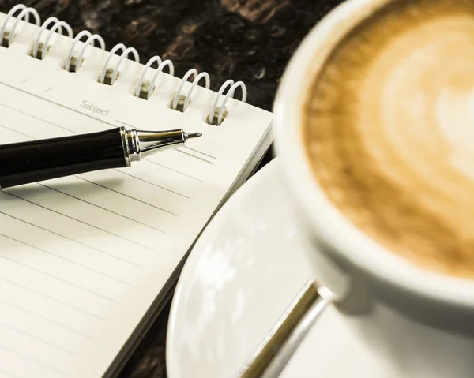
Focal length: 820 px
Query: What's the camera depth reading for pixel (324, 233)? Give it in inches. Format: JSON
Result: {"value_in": 5.7}
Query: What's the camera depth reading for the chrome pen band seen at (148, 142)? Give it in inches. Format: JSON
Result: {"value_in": 8.3}
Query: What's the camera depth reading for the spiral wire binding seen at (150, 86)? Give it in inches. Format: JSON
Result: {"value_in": 9.0}
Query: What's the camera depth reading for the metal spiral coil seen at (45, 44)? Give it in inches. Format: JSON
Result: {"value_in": 9.2}
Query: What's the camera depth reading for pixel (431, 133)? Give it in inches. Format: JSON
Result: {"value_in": 5.9}
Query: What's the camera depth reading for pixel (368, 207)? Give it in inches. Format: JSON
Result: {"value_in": 5.8}
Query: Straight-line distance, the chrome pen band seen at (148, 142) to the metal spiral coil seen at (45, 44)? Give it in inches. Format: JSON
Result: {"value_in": 1.9}
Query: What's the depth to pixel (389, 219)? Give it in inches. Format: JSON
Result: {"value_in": 5.7}
